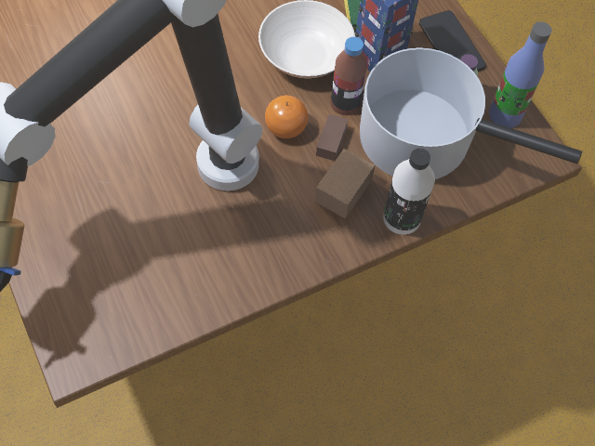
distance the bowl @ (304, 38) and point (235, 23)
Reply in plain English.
Straight line: 0.13 m.
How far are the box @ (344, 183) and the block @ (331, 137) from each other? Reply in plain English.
About 0.11 m.
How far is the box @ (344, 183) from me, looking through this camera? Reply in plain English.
It's about 1.43 m away.
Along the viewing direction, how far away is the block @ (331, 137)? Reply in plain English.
Roughly 1.50 m.
